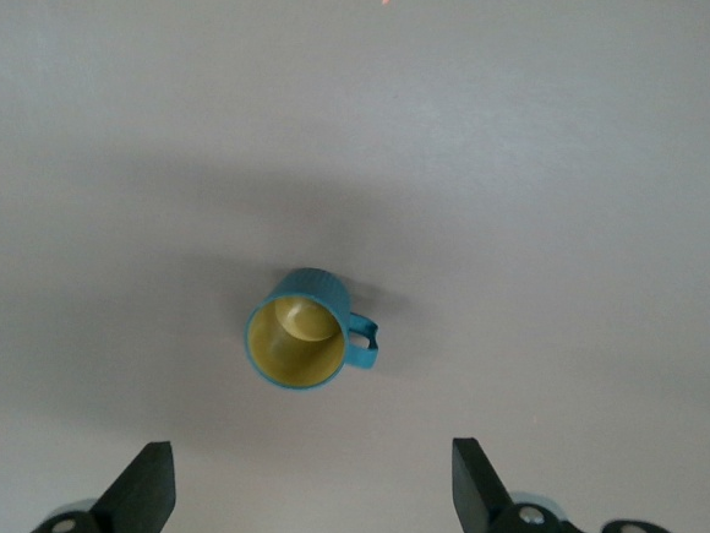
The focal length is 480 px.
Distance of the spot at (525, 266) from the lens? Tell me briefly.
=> Around 43.4 cm.
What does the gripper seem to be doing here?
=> It seems to be reaching for a mug, perhaps to pick it up.
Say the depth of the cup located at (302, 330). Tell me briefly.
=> Depth: 45.8 cm.
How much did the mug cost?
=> I can't tell from the photo.
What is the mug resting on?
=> The mug is on a plain, light grey surface.
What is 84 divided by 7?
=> It's 12.
